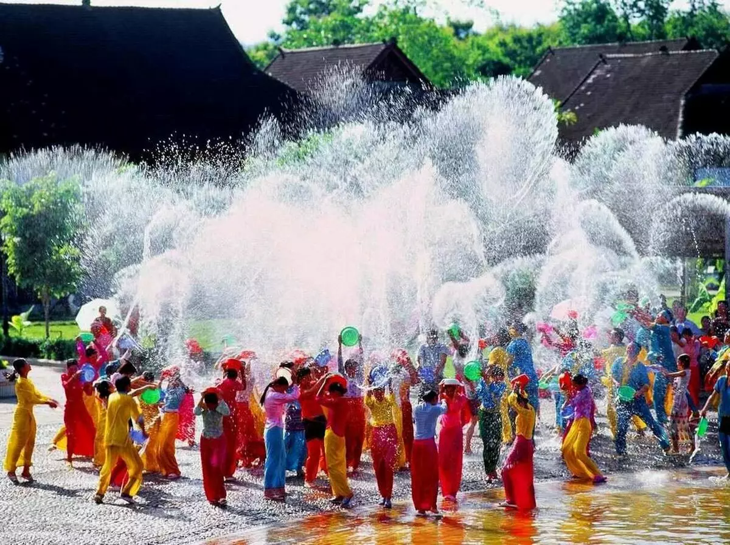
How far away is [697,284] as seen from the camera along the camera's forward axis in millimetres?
36438

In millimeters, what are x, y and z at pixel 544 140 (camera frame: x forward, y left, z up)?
(32375, -4476, 3302)

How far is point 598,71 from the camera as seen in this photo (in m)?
53.5

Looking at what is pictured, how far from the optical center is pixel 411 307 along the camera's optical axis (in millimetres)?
23797

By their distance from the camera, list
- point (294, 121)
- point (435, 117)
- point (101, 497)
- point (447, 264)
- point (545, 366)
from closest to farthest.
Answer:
point (101, 497) → point (545, 366) → point (447, 264) → point (435, 117) → point (294, 121)

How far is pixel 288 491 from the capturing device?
1425 centimetres

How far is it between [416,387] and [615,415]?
4.60 meters

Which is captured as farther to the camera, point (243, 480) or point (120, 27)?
point (120, 27)

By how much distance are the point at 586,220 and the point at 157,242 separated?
946 cm

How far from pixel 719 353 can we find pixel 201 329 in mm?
14307

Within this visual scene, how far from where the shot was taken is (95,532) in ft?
40.3

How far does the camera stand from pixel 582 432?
48.2 feet

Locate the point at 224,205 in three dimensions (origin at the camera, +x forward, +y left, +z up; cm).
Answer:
(2900, 314, 149)

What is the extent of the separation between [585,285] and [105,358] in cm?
1007

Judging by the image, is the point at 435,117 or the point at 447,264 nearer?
the point at 447,264

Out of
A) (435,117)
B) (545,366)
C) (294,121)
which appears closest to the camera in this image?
(545,366)

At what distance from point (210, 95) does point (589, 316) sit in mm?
25472

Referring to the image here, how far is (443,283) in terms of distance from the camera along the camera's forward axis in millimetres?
25000

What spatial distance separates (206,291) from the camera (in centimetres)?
2886

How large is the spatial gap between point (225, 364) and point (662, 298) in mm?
8360

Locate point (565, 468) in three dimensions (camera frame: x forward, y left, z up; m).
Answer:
(15.52, -2.39, -2.34)

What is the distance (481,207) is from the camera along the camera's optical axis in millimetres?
31391
